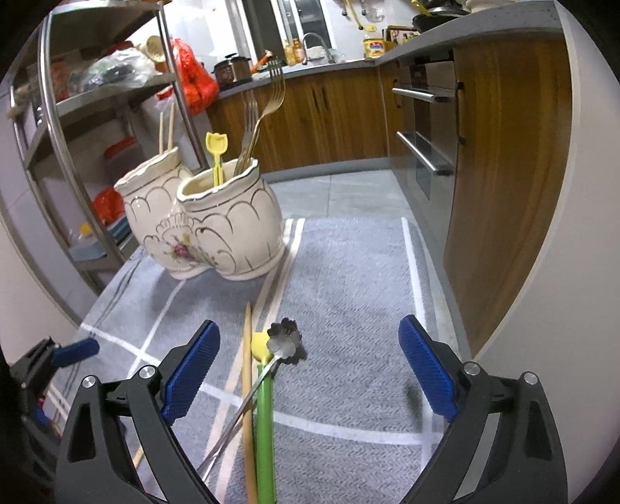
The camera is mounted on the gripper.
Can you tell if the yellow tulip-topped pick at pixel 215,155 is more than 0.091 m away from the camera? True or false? True
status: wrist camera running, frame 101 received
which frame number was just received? frame 101
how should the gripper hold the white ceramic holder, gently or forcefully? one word gently
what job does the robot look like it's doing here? sorting utensils into ceramic holders
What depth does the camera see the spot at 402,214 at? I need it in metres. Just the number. 1.131
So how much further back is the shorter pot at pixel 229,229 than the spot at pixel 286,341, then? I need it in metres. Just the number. 0.029
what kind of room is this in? a home kitchen
